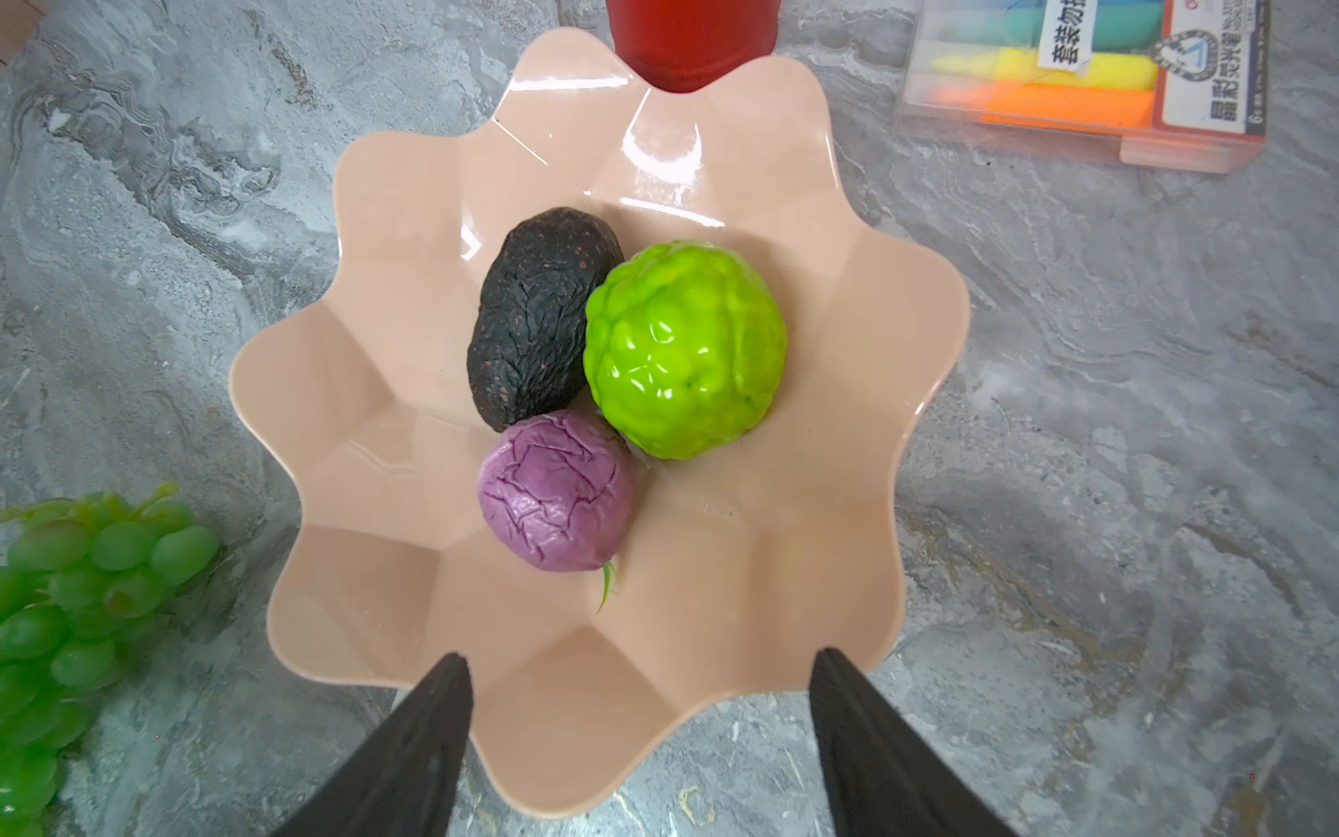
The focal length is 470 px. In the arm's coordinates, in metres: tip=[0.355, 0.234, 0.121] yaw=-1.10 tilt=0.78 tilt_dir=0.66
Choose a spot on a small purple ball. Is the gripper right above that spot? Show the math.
Small purple ball: pixel (555, 475)
Where the gripper would land: (669, 628)
Gap right in the picture ≈ -0.034 m
Gap up in the picture ≈ 0.046 m
Picture right, in the arm's axes = (cos(yaw), sin(yaw)) = (cos(-1.10), sin(-1.10)) = (0.454, -0.891)
Picture up, in the arm's axes = (-sin(yaw), cos(yaw)) = (0.891, 0.454)
Move = gap right * picture right + gap up * picture up = -0.034 * (0.454, -0.891) + 0.046 * (0.891, 0.454) = (0.026, 0.051) m
Target = tip + move = (0.355, 0.234) + (0.026, 0.051) = (0.381, 0.285) m
Length of the move = sqrt(0.026^2 + 0.051^2) = 0.057 m
Lined up (within 0.02 m)? 0.057 >= 0.02, so no
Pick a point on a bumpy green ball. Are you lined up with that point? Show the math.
Bumpy green ball: pixel (685, 326)
Where the gripper would land: (669, 628)
Gap right in the picture ≈ 0.013 m
Gap up in the picture ≈ 0.082 m
Picture right, in the arm's axes = (cos(yaw), sin(yaw)) = (cos(-1.10), sin(-1.10)) = (0.454, -0.891)
Picture up, in the arm's axes = (-sin(yaw), cos(yaw)) = (0.891, 0.454)
Move = gap right * picture right + gap up * picture up = 0.013 * (0.454, -0.891) + 0.082 * (0.891, 0.454) = (0.079, 0.026) m
Target = tip + move = (0.355, 0.234) + (0.079, 0.026) = (0.434, 0.260) m
Length of the move = sqrt(0.079^2 + 0.026^2) = 0.083 m
Lined up (within 0.02 m)? 0.083 >= 0.02, so no
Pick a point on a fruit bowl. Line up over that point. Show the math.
Fruit bowl: pixel (760, 565)
Where the gripper would land: (669, 628)
Gap right in the picture ≈ 0.032 m
Gap up in the picture ≈ 0.019 m
Picture right, in the arm's axes = (cos(yaw), sin(yaw)) = (cos(-1.10), sin(-1.10)) = (0.454, -0.891)
Picture up, in the arm's axes = (-sin(yaw), cos(yaw)) = (0.891, 0.454)
Move = gap right * picture right + gap up * picture up = 0.032 * (0.454, -0.891) + 0.019 * (0.891, 0.454) = (0.031, -0.020) m
Target = tip + move = (0.355, 0.234) + (0.031, -0.020) = (0.386, 0.214) m
Length of the move = sqrt(0.031^2 + (-0.020)^2) = 0.037 m
Lined up already (within 0.02 m)? 0.037 >= 0.02, so no
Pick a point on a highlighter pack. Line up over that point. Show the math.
Highlighter pack: pixel (1099, 79)
Where the gripper would land: (669, 628)
Gap right in the picture ≈ 0.189 m
Gap up in the picture ≈ 0.202 m
Picture right, in the arm's axes = (cos(yaw), sin(yaw)) = (cos(-1.10), sin(-1.10)) = (0.454, -0.891)
Picture up, in the arm's axes = (-sin(yaw), cos(yaw)) = (0.891, 0.454)
Move = gap right * picture right + gap up * picture up = 0.189 * (0.454, -0.891) + 0.202 * (0.891, 0.454) = (0.266, -0.077) m
Target = tip + move = (0.355, 0.234) + (0.266, -0.077) = (0.621, 0.157) m
Length of the move = sqrt(0.266^2 + (-0.077)^2) = 0.277 m
Lined up already (within 0.02 m)? 0.277 >= 0.02, so no
